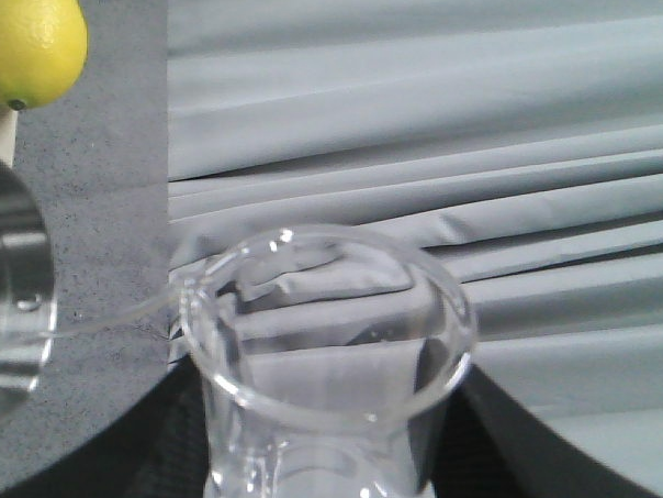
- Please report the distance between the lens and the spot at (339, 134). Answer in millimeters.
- 700 mm, roughly.
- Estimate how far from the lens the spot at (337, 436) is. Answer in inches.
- Close to 3.7 in.
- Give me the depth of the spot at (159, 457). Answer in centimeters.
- It's about 7.5 cm away.
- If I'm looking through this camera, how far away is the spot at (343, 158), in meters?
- Estimated at 0.721 m.
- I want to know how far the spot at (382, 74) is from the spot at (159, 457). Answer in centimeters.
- Around 72.3 cm.
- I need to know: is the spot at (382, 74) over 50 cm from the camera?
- Yes.
